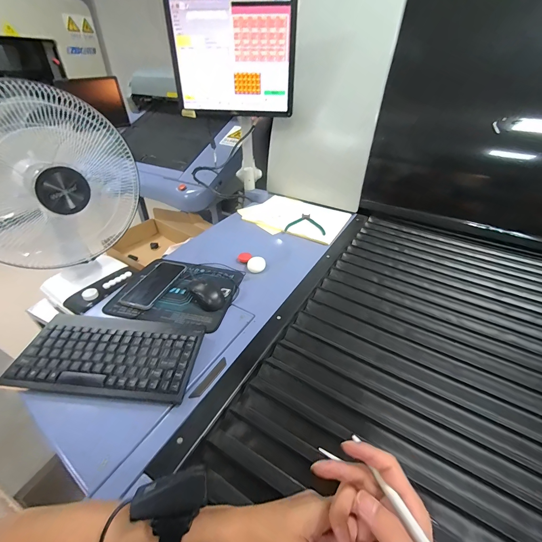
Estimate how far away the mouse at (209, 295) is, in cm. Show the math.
Opposite edges: (191, 294), (224, 294)
Actual size across the line of sight ≈ 7.3 cm
Size in the image = 224 − 191 = 33 px
Focal length ≈ 280 px
Distance from the camera = focal length × actual size / size in the image = 280 × 7.3 / 33 = 61.9 cm
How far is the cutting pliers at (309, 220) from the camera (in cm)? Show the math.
Opposite edges: (283, 229), (325, 233)
Actual size across the line of sight ≈ 13.9 cm
Size in the image = √((325 − 283)² + (233 − 229)²) = 42 px
Distance from the camera = focal length × actual size / size in the image = 280 × 13.9 / 42 = 92.7 cm
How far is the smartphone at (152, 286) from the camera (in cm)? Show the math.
Opposite edges: (130, 307), (179, 263)
Actual size across the line of sight ≈ 15.4 cm
Size in the image = √((179 − 130)² + (307 − 263)²) = 66 px
Distance from the camera = focal length × actual size / size in the image = 280 × 15.4 / 66 = 65.3 cm
